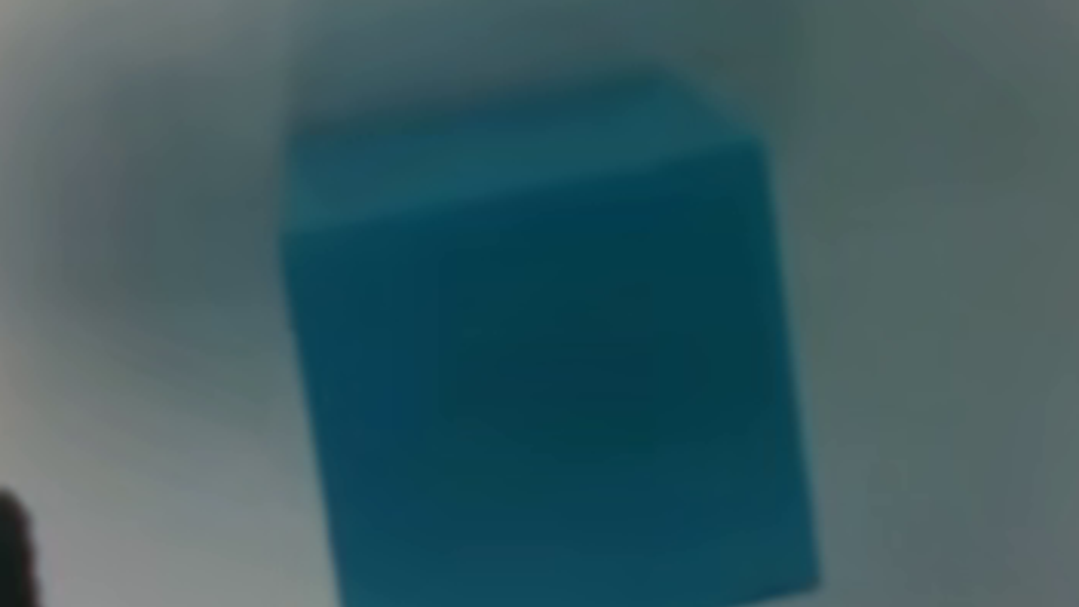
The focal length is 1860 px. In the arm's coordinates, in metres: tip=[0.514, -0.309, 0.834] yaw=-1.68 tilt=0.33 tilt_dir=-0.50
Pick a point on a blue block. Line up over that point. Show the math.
Blue block: at (547, 366)
Where the gripper would land: (620, 410)
Error right in the picture ≈ -0.006 m
Error up in the picture ≈ 0.003 m
Picture right, in the arm's axes = (cos(yaw), sin(yaw)) = (cos(-1.68), sin(-1.68)) = (-0.109, -0.994)
Picture up, in the arm's axes = (-sin(yaw), cos(yaw)) = (0.994, -0.109)
Move = error right · picture right + error up · picture up = -0.006 · (-0.109, -0.994) + 0.003 · (0.994, -0.109) = (0.004, 0.006) m
Goal = tip + move = (0.514, -0.309) + (0.004, 0.006) = (0.518, -0.303) m
Length of the move = √(0.004² + 0.006²) = 0.007 m
Already lined up (within 0.02 m)? 0.007 < 0.02, so yes
